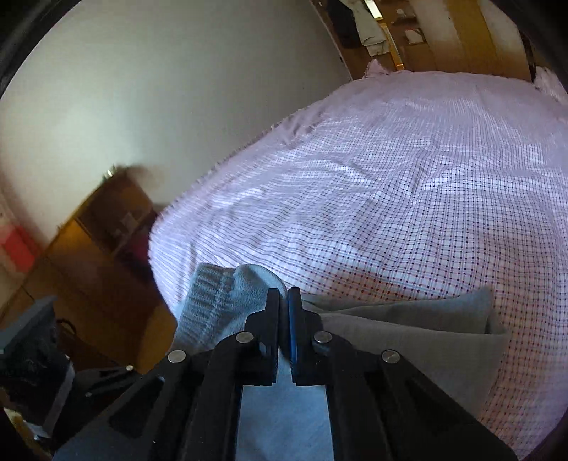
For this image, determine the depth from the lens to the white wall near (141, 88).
Its depth is about 112.3 centimeters.
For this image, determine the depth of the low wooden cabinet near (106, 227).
Its depth is about 109.5 centimeters.
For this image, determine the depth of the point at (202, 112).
Its depth is about 153.4 centimeters.
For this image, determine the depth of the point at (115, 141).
Its depth is about 113.8 centimeters.
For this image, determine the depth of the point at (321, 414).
Its depth is about 9.0 centimeters.
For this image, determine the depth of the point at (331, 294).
Its depth is about 19.4 centimeters.
